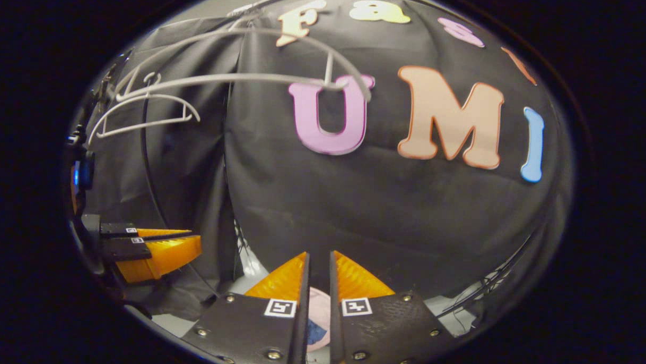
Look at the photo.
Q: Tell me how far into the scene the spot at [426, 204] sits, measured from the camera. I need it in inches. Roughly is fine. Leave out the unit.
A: 18
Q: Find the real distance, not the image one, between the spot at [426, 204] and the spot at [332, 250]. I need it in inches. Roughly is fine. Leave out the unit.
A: 15
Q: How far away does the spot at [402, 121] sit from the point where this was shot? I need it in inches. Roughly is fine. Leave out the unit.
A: 16
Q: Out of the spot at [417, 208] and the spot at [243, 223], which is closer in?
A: spot at [417, 208]
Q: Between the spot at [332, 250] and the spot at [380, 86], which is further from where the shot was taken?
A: spot at [332, 250]
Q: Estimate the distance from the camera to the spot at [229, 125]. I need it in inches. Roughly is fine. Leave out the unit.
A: 26
